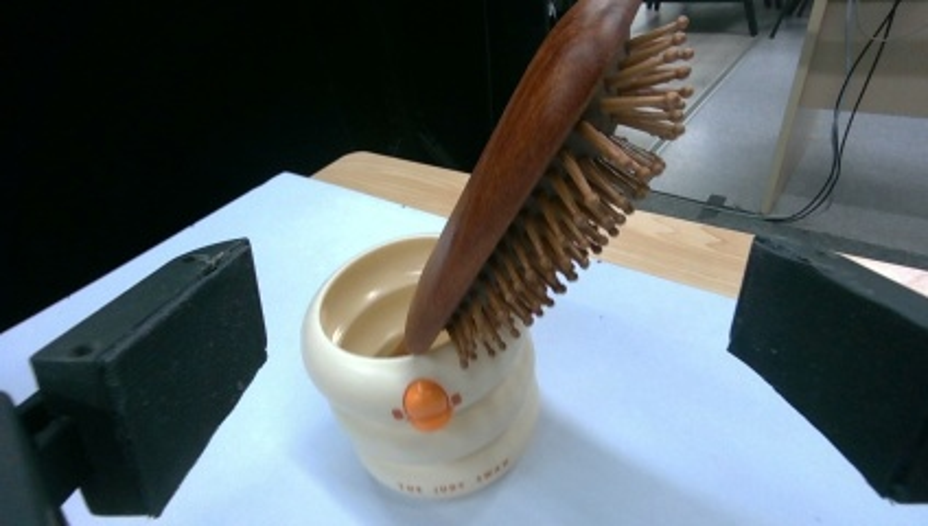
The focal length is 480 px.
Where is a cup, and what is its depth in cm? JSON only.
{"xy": [423, 384], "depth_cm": 17.6}
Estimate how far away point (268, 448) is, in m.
0.274
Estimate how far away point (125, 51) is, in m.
0.941
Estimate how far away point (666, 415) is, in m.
0.250
